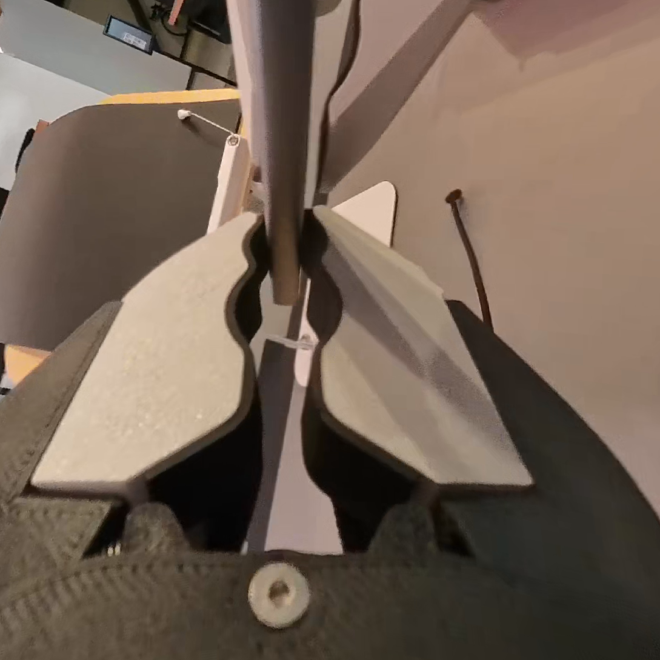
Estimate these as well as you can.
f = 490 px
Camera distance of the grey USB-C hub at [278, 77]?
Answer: 6.5 centimetres
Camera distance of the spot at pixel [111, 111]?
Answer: 51.0 centimetres
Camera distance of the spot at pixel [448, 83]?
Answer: 46.5 centimetres
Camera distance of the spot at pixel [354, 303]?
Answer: 9.4 centimetres
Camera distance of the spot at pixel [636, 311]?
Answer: 28.9 centimetres
